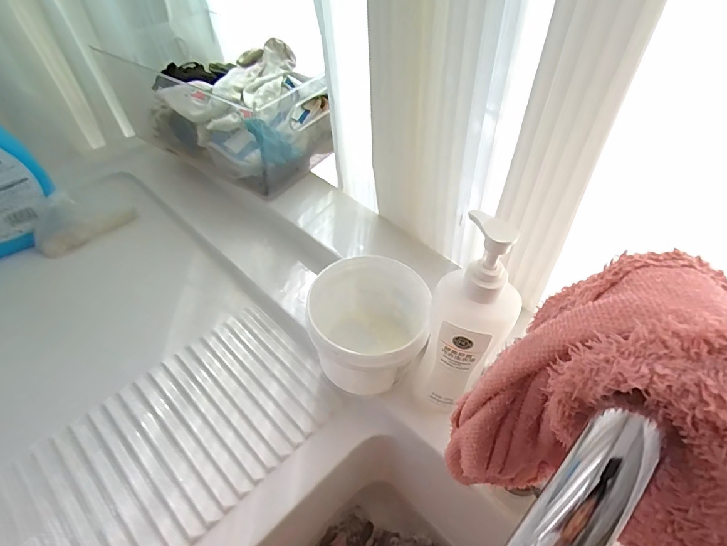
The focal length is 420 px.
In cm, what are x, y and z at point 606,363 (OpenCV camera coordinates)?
(7.5, 2.8, 12.8)

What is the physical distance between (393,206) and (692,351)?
45.6cm

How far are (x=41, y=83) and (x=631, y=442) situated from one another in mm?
838

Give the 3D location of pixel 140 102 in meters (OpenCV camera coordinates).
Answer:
(-0.358, -0.274, 0.674)

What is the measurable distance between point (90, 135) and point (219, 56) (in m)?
0.282

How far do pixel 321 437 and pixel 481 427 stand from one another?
28.1 cm

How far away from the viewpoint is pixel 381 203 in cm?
57.1

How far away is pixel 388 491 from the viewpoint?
1.658 feet

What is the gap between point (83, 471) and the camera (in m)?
0.404

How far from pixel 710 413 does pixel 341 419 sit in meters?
0.380

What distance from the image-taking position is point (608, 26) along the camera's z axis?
25.9 centimetres

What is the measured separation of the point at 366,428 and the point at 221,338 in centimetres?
20.3

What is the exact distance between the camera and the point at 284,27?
864 mm

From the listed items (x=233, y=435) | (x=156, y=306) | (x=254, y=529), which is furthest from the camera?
(x=156, y=306)

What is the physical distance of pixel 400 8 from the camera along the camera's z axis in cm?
35.5

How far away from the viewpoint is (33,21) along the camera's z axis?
0.622 metres

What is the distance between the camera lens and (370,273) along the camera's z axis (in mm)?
459

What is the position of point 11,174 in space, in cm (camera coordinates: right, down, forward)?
(-48.7, -13.7, 58.0)

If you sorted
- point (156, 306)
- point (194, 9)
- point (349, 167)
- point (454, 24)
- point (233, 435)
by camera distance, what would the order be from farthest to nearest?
point (156, 306) > point (194, 9) > point (349, 167) > point (233, 435) > point (454, 24)

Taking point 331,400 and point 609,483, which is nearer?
point 609,483

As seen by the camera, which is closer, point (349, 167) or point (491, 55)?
point (491, 55)

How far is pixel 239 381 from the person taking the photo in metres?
0.473
